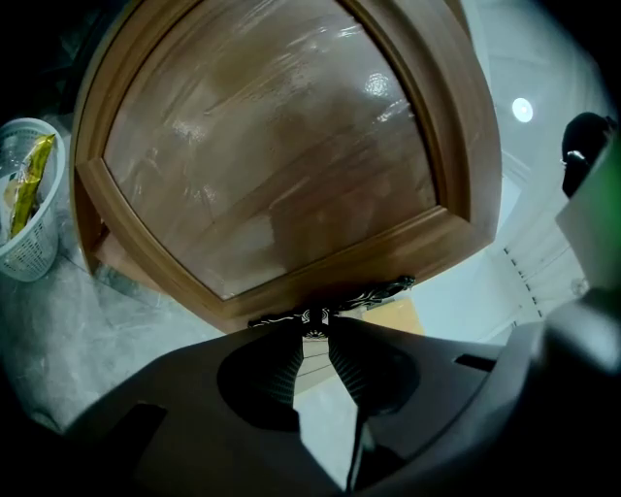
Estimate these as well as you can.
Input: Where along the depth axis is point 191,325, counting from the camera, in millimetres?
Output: That's 384 millimetres.
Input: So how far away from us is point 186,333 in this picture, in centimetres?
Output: Looks like 35.9 centimetres.
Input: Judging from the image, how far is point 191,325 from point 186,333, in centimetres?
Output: About 3.2 centimetres, straight-line.
